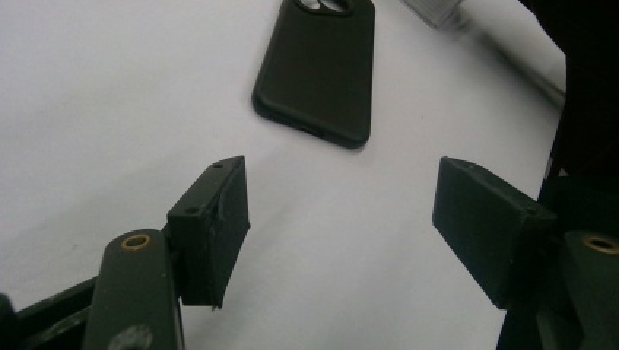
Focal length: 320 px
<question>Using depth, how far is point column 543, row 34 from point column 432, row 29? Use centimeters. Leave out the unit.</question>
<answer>22.7</answer>
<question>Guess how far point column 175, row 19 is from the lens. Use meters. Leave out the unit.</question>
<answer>0.199</answer>
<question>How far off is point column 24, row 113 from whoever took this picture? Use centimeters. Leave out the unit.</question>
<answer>14.1</answer>
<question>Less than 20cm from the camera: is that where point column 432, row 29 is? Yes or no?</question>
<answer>no</answer>
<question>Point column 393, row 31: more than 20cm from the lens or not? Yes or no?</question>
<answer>yes</answer>
